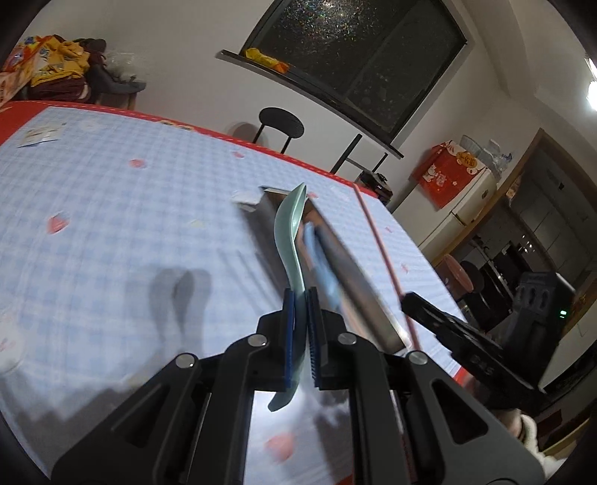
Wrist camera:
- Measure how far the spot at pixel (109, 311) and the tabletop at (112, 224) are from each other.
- Around 100 millimeters.
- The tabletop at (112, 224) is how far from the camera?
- Around 183 millimeters.
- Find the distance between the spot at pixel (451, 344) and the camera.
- Around 130 millimeters.
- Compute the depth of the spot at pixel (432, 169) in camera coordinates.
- Around 1720 millimeters.
